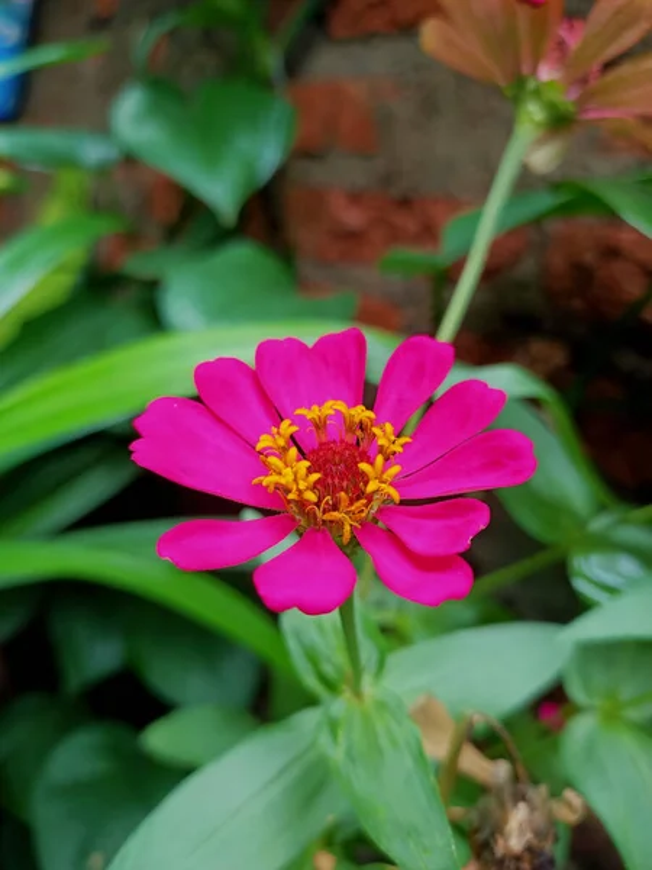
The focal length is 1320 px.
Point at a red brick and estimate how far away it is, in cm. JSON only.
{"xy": [375, 225], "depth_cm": 38.5}
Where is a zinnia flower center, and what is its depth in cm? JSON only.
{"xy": [332, 467], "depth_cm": 22.1}
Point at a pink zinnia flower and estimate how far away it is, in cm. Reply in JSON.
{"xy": [333, 469], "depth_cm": 22.0}
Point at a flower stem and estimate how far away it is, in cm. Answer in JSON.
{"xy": [487, 229], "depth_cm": 27.2}
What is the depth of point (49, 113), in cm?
50.3
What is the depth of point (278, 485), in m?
0.212
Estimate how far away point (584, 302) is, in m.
0.335
